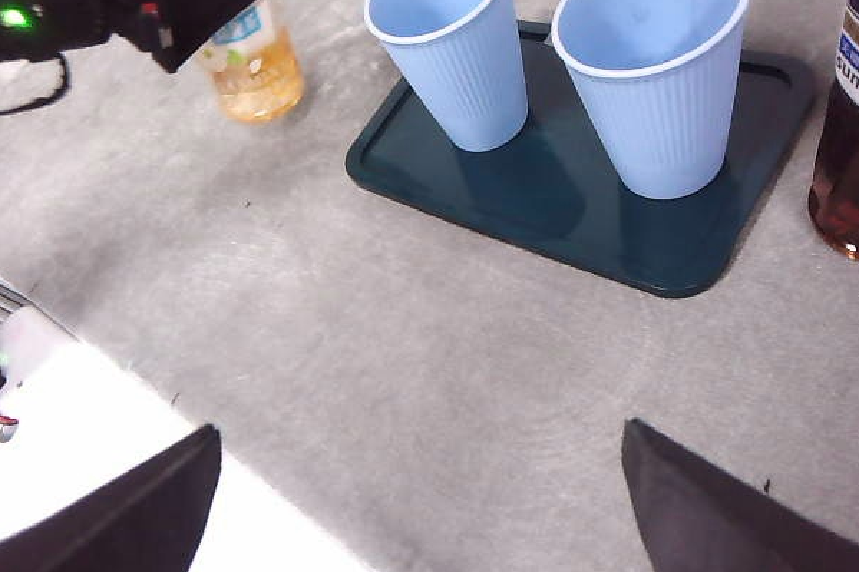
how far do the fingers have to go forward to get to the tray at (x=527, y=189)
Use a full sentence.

The forward distance from the fingertips along the gripper's axis to the tray at (x=527, y=189) is 28.8 centimeters.

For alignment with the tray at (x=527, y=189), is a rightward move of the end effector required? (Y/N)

Y.

